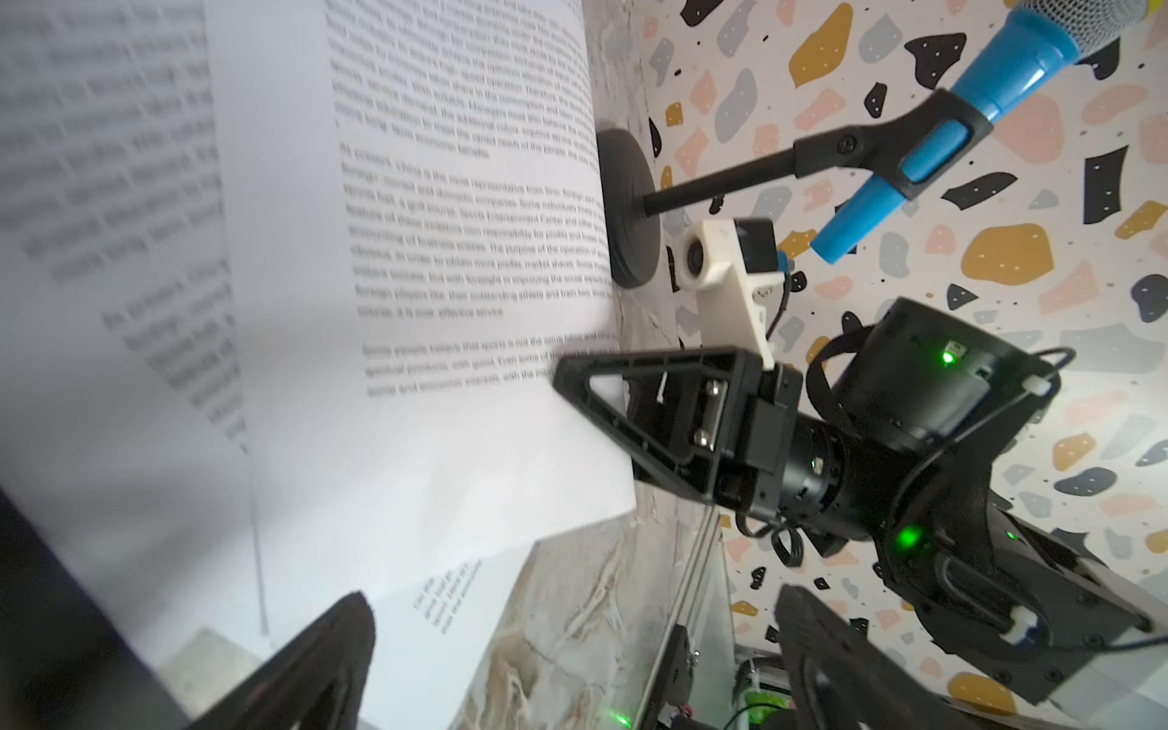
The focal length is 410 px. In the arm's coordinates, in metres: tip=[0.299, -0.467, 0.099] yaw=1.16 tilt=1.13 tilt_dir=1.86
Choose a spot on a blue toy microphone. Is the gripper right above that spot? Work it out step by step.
Blue toy microphone: pixel (1052, 31)
Spot straight below the gripper: (363, 572)
Gap right in the image: about 0.171 m
Gap up in the image: about 0.219 m
Image right, in the arm's axes = (cos(yaw), sin(yaw)) = (cos(1.16), sin(1.16)) = (0.399, 0.917)
Image up, in the arm's axes = (-sin(yaw), cos(yaw)) = (-0.917, 0.399)
Move = gap right * image right + gap up * image up = 0.171 * (0.399, 0.917) + 0.219 * (-0.917, 0.399) = (-0.133, 0.244) m
Goal = tip + move = (0.299, -0.467) + (-0.133, 0.244) = (0.166, -0.223) m
Length of the move = sqrt((-0.133)^2 + 0.244^2) = 0.278 m
Lined up (within 0.02 m)? 0.278 >= 0.02, so no
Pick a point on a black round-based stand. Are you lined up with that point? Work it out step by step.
Black round-based stand: pixel (626, 176)
Spot straight below the gripper: (363, 572)
Gap right in the image: about 0.173 m
Gap up in the image: about 0.229 m
Image right, in the arm's axes = (cos(yaw), sin(yaw)) = (cos(1.16), sin(1.16)) = (0.399, 0.917)
Image up, in the arm's axes = (-sin(yaw), cos(yaw)) = (-0.917, 0.399)
Move = gap right * image right + gap up * image up = 0.173 * (0.399, 0.917) + 0.229 * (-0.917, 0.399) = (-0.141, 0.250) m
Goal = tip + move = (0.299, -0.467) + (-0.141, 0.250) = (0.158, -0.217) m
Length of the move = sqrt((-0.141)^2 + 0.250^2) = 0.287 m
Lined up (within 0.02 m)? 0.287 >= 0.02, so no
